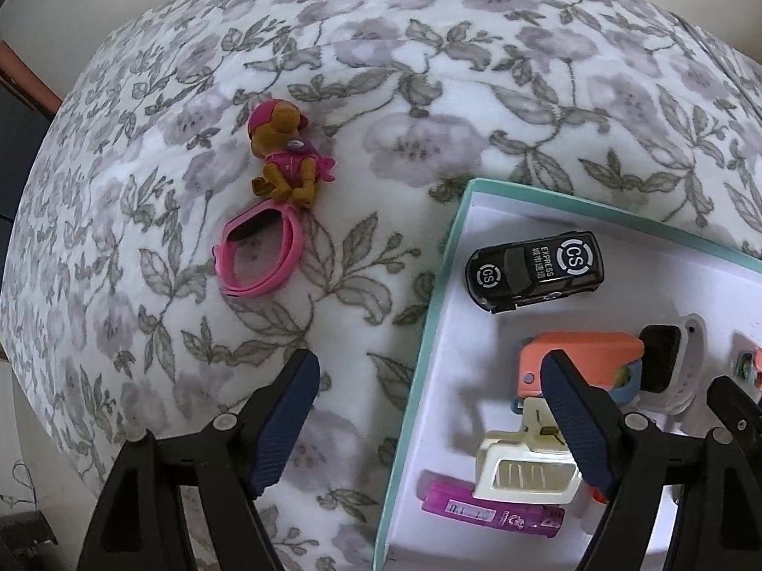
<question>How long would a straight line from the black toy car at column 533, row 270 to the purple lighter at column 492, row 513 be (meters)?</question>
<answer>0.132 meters</answer>
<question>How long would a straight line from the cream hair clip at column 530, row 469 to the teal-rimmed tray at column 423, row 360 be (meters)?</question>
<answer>0.075 meters</answer>
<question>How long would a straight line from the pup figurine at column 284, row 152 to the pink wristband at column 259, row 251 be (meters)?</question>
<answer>0.064 meters</answer>
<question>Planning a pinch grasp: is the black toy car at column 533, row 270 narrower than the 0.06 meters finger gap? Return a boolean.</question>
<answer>true</answer>
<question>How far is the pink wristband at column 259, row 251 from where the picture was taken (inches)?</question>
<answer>7.7 inches</answer>
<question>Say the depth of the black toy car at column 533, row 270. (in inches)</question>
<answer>6.0 inches</answer>
